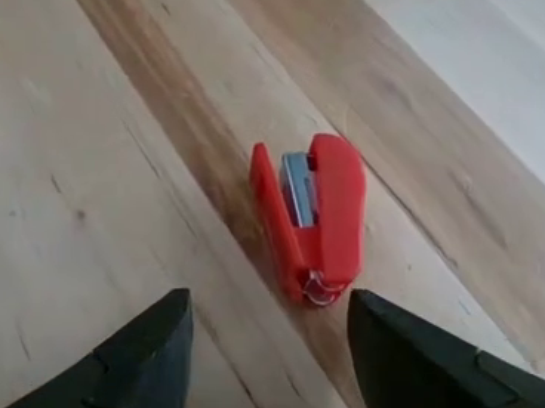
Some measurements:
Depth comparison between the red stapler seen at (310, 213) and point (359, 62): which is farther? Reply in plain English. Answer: Of the red stapler seen at (310, 213) and point (359, 62), the one sitting further away is point (359, 62).
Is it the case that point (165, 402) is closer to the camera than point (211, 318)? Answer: yep
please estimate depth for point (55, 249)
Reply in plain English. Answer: Point (55, 249) lies at roughly 0.117 meters from the camera.
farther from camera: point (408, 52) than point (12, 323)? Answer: yep
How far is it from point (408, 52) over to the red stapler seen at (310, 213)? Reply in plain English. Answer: The red stapler seen at (310, 213) lies at a distance from point (408, 52) of about 0.071 meters.
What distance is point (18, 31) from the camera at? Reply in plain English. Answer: In camera coordinates, point (18, 31) has a depth of 0.144 meters.
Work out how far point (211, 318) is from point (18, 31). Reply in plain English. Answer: The distance from point (211, 318) to point (18, 31) is 0.107 meters.
